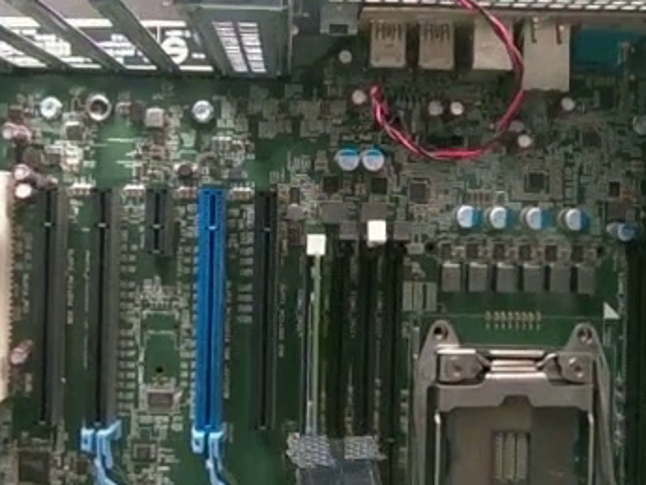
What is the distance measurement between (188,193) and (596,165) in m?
0.16

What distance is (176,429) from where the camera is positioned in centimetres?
28.9

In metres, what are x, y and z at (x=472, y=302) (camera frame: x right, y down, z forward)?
(0.058, 0.023, 0.291)

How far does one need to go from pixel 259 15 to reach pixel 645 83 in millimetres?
180

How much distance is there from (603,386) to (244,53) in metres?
0.18

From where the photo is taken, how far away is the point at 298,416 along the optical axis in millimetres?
290

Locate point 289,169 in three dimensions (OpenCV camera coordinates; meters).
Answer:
(-0.013, -0.028, 0.284)

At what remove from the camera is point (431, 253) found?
289mm

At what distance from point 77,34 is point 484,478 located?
21.8 cm

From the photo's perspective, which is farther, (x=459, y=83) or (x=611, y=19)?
(x=459, y=83)

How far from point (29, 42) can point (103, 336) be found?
111mm

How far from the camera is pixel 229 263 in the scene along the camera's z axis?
286 millimetres

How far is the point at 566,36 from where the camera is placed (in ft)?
0.84

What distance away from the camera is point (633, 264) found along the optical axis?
0.29 m

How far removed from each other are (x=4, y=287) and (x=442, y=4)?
0.624 ft

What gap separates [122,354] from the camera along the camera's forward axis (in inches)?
11.24

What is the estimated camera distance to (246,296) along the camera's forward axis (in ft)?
0.94

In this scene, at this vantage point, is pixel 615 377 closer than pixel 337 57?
No

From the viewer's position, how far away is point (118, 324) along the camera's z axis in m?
0.28

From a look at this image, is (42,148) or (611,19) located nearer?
(611,19)

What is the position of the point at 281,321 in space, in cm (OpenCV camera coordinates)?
(-1.6, 3.0, 28.8)
